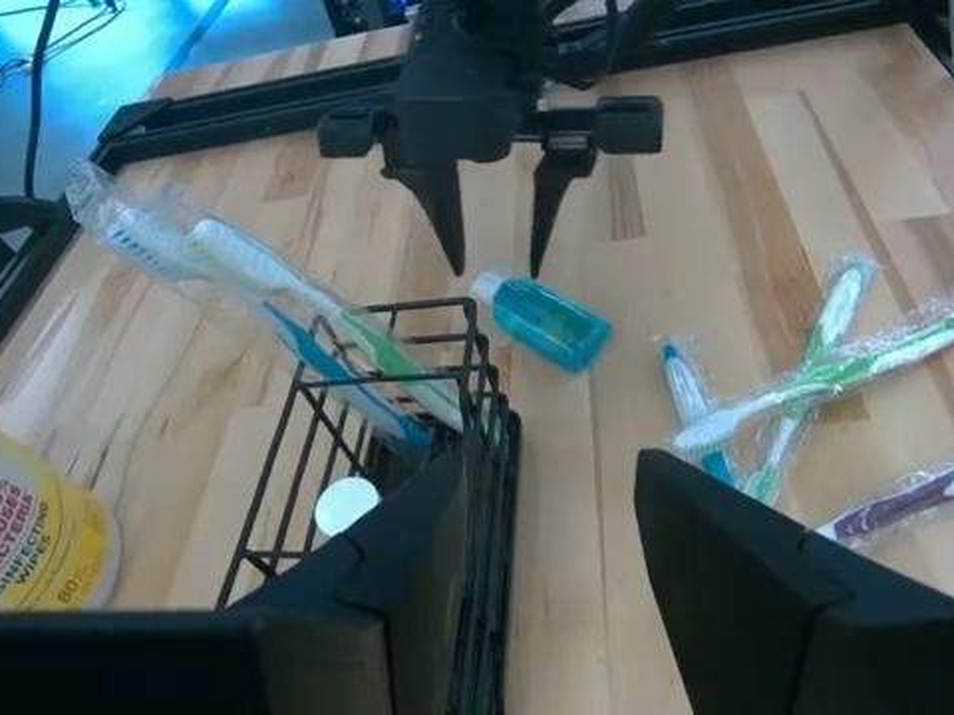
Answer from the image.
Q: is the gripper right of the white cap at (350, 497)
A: yes
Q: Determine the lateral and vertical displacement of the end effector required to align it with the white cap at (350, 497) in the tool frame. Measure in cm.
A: left by 6.0 cm; down by 5.9 cm
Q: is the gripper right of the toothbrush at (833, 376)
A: no
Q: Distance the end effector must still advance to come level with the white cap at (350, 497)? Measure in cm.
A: 8.9 cm
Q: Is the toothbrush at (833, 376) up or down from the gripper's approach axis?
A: down
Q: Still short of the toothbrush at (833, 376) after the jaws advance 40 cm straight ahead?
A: no
